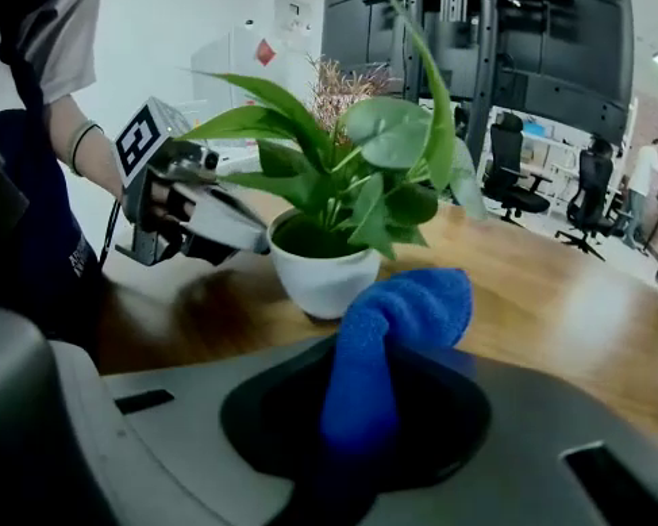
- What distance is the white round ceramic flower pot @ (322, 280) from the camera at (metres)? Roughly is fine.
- about 0.15 m
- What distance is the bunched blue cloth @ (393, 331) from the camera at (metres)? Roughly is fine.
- about 0.10 m
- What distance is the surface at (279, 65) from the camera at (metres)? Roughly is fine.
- about 1.11 m
